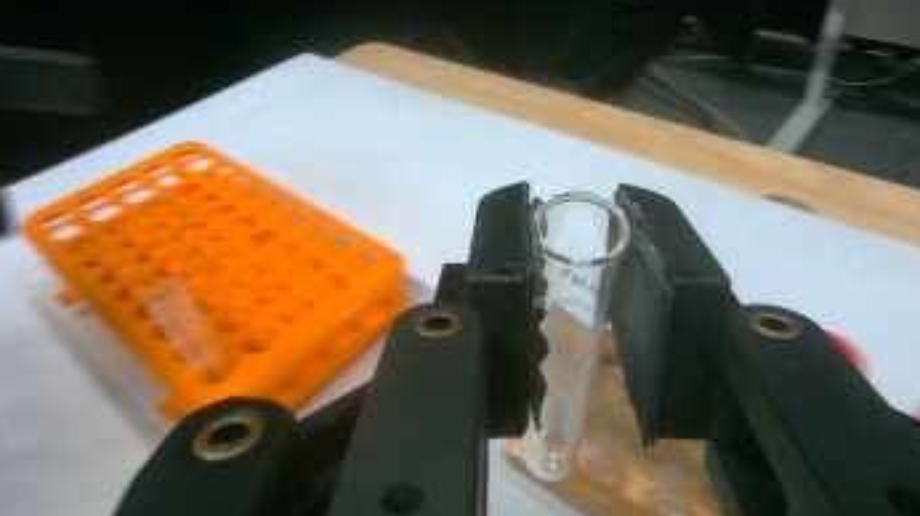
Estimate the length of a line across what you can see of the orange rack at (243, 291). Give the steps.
True span ~ 12.3 cm
Edges: (126, 344), (294, 197)
Span in the image = sqrt((294 - 126)**2 + (344 - 197)**2) = 223 px
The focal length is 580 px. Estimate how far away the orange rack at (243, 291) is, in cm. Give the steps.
Depth = focal length * true span / span in the image = 580 * 12.3 / 223 = 32.0 cm
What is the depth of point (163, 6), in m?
1.103
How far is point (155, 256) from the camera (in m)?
0.339
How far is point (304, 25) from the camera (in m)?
1.428
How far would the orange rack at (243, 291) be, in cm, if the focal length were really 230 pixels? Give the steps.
Depth = focal length * true span / span in the image = 230 * 12.3 / 223 = 12.7 cm
